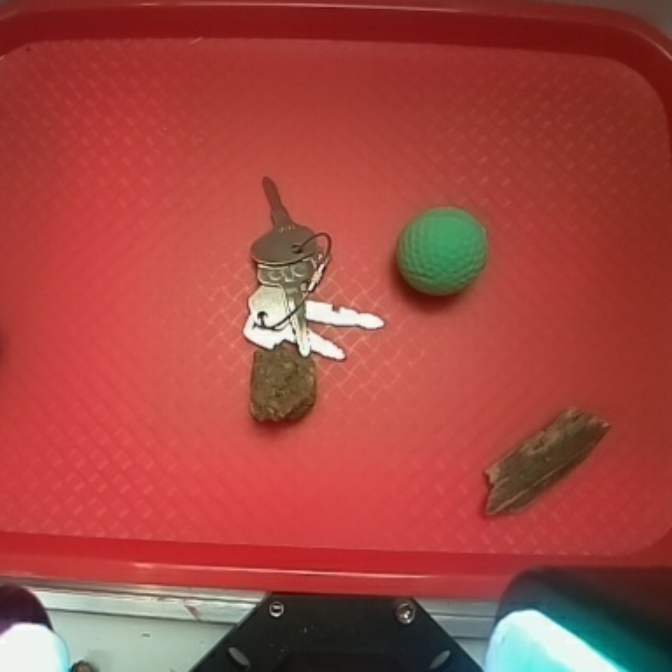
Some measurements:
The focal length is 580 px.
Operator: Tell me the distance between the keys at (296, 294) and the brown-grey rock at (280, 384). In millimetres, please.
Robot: About 49 millimeters.
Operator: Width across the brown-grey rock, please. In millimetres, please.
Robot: About 33 millimeters.
